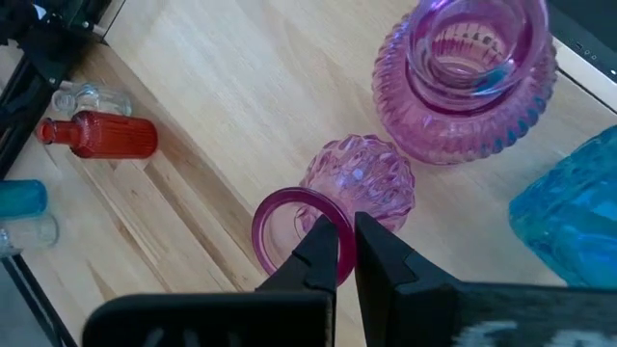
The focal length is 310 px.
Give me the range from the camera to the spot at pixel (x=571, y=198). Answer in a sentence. It's about 4.2 inches away.
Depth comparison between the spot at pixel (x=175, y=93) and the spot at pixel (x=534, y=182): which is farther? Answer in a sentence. That's the spot at pixel (x=175, y=93).
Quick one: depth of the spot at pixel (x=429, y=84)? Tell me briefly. Roughly 3.5 inches from the viewpoint.
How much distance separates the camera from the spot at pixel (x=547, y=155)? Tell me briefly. Maybe 6.9 inches.
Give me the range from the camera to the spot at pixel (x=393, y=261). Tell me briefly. About 2.8 inches.
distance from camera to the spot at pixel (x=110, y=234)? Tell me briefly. About 19.2 inches.
